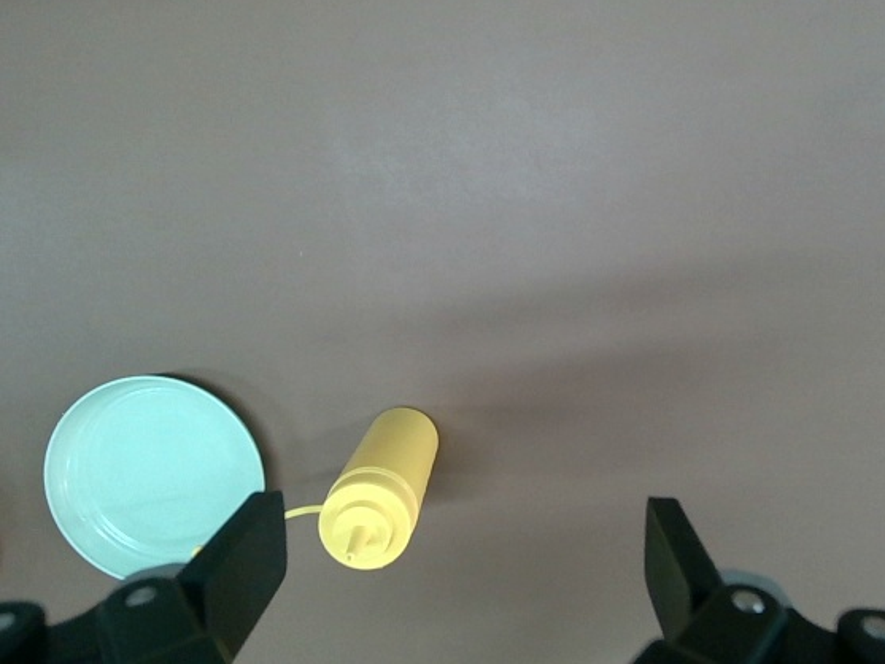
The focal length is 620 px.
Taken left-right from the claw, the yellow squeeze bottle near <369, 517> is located 81 mm to the left.
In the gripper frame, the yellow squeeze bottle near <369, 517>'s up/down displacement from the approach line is 120 mm down.
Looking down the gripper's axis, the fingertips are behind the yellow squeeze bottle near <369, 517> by 229 mm.
